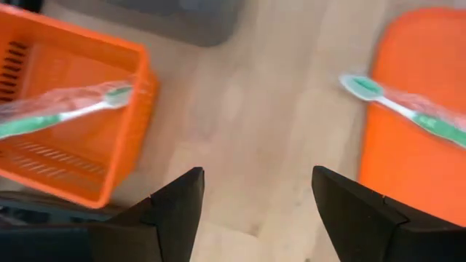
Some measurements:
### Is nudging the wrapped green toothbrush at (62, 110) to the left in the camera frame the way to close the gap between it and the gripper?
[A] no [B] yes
[A] no

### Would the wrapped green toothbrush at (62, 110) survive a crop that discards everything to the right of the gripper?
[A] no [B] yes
[B] yes

